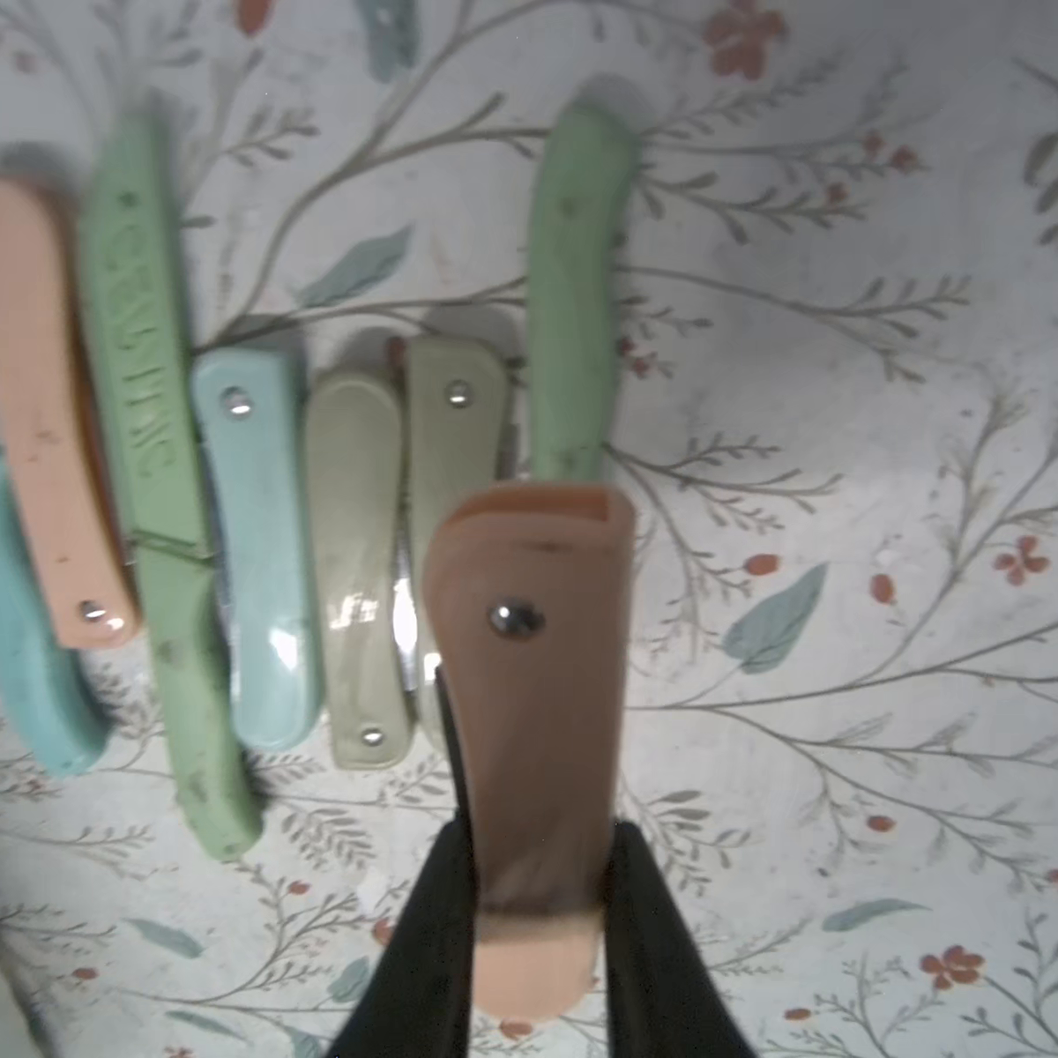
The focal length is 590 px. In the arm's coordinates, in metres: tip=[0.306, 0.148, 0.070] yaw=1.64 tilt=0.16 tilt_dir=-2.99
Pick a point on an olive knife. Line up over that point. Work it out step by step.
Olive knife: at (456, 412)
Where the gripper would land: (553, 859)
Offset right in the picture ≈ -0.022 m
Offset up in the picture ≈ 0.060 m
Picture right, in the arm's axes = (cos(yaw), sin(yaw)) = (cos(1.64), sin(1.64)) = (-0.069, 0.998)
Picture up, in the arm's axes = (-sin(yaw), cos(yaw)) = (-0.998, -0.069)
Move = offset right * picture right + offset up * picture up = -0.022 * (-0.069, 0.998) + 0.060 * (-0.998, -0.069) = (-0.058, -0.026) m
Goal = tip + move = (0.306, 0.148) + (-0.058, -0.026) = (0.248, 0.122) m
Distance to move = sqrt((-0.058)^2 + (-0.026)^2) = 0.064 m
Already lined up (within 0.02 m)? 0.064 >= 0.02, so no
